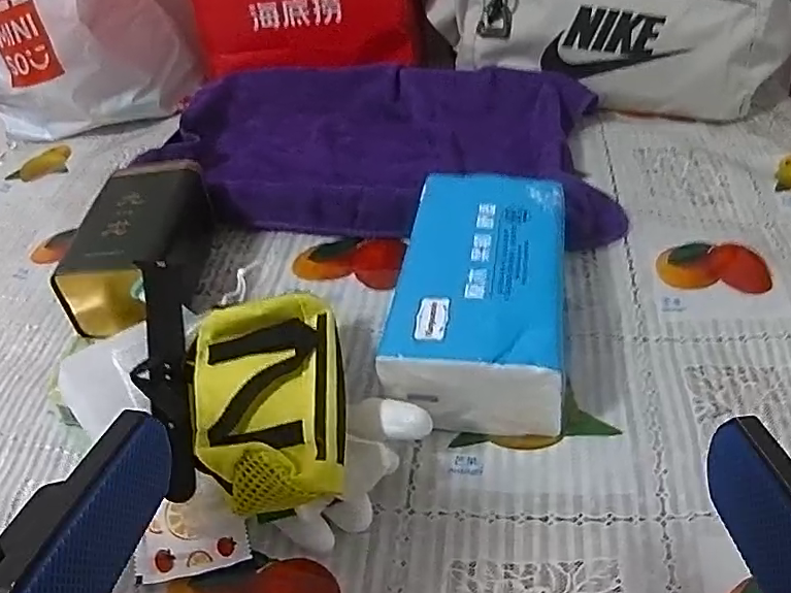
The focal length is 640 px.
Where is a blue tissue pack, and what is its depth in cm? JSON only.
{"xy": [469, 346], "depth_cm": 29.2}
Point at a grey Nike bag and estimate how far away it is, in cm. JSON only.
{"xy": [670, 20], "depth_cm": 53.4}
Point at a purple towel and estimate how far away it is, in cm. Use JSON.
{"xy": [298, 151], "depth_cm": 54.6}
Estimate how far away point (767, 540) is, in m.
0.08
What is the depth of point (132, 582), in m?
0.25
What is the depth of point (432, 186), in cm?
40.0
